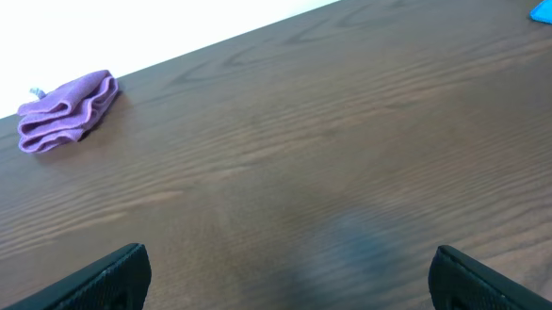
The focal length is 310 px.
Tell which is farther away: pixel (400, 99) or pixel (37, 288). Looks like pixel (400, 99).
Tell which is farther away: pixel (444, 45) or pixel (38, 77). Looks like pixel (38, 77).
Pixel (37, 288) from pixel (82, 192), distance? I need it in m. My estimate is 0.11 meters.
